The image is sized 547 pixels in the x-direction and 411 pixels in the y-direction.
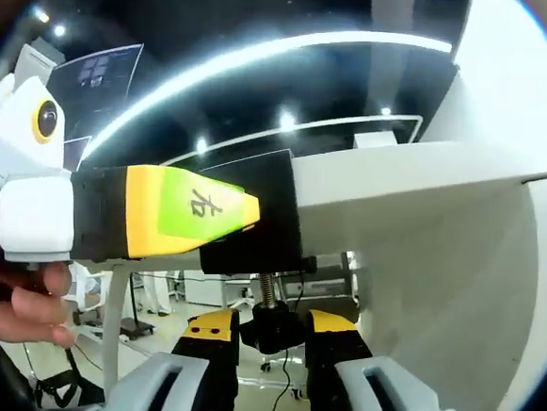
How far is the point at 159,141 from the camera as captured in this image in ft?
10.669

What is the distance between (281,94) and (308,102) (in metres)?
0.455

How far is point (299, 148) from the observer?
391.2 cm

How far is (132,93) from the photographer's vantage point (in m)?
2.041

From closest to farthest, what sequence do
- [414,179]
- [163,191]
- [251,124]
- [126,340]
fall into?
[163,191] → [414,179] → [126,340] → [251,124]

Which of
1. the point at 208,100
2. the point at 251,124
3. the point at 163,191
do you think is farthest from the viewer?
the point at 251,124

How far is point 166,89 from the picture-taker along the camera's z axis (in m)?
1.828

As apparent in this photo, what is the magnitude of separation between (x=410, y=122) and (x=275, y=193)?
13.699 ft

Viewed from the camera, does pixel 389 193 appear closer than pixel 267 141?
Yes

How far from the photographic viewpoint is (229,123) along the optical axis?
3.156 m

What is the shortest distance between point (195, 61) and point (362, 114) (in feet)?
9.276

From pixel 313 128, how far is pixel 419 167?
357.7 centimetres

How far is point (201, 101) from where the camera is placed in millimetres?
2611

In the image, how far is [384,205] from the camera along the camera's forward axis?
94 mm

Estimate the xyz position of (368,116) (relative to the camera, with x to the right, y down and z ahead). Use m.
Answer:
(1.616, -1.541, 2.889)

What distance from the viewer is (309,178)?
87mm

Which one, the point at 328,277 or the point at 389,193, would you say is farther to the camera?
the point at 328,277

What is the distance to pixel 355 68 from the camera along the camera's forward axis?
7.052ft

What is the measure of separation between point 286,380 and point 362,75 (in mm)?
3451

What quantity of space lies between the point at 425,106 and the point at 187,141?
14.937 feet

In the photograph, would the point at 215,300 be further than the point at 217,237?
Yes

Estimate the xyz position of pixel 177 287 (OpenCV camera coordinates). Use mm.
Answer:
(-1717, 1449, 3031)

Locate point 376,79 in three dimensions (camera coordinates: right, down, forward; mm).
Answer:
(1538, -1926, 2277)
